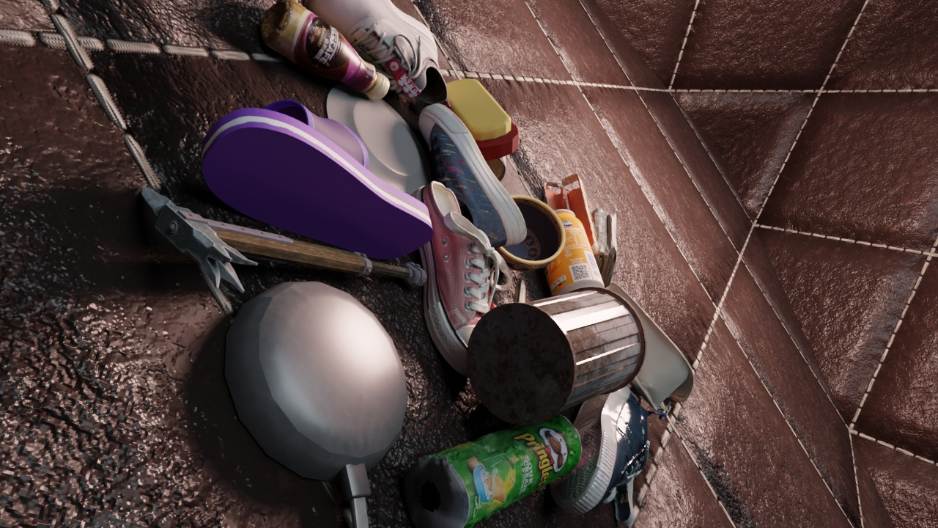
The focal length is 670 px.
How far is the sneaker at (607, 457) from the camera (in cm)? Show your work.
Edge pixels: (628, 387), (581, 513)
Physical size across the line of sight: about 16.1 cm
Size in pixels = sqrt((628 - 581)^2 + (513 - 387)^2) = 134 px
Depth = focal length * physical size / size in pixels = 670 * 16.1 / 134 = 80.5 cm
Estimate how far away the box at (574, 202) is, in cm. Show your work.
Edge pixels: (570, 174), (595, 253)
Physical size across the line of sight: about 14.2 cm
Size in pixels = sqrt((595 - 570)^2 + (253 - 174)^2) = 83 px
Depth = focal length * physical size / size in pixels = 670 * 14.2 / 83 = 114.6 cm
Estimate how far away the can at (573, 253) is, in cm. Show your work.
Edge pixels: (556, 210), (578, 289)
Physical size across the line of sight: about 12.7 cm
Size in pixels = sqrt((578 - 556)^2 + (289 - 210)^2) = 82 px
Depth = focal length * physical size / size in pixels = 670 * 12.7 / 82 = 103.8 cm
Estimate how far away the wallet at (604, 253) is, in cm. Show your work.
Edge pixels: (602, 209), (606, 287)
Physical size across the line of sight: about 13.5 cm
Size in pixels = sqrt((606 - 602)^2 + (287 - 209)^2) = 78 px
Depth = focal length * physical size / size in pixels = 670 * 13.5 / 78 = 116.0 cm
